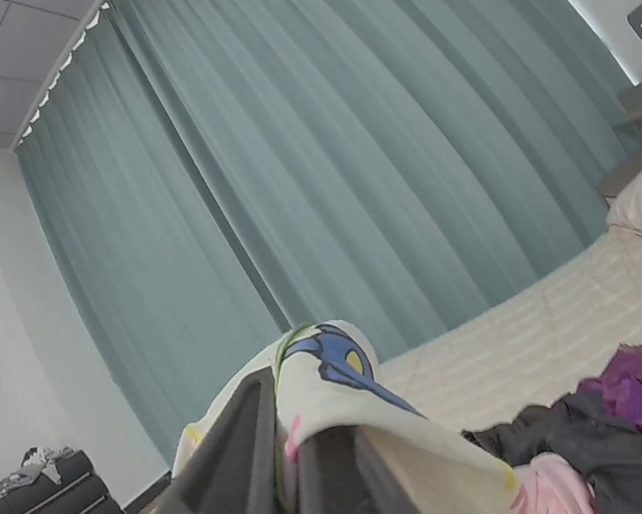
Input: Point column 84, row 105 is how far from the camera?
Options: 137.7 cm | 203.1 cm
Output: 203.1 cm
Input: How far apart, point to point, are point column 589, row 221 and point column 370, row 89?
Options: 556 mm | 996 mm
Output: 996 mm
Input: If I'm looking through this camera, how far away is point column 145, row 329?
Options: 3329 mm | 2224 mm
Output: 2224 mm
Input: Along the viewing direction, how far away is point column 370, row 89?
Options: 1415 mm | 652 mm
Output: 1415 mm
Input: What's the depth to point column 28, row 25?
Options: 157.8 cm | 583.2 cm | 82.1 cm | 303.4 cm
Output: 157.8 cm
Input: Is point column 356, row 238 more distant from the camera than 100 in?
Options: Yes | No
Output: No
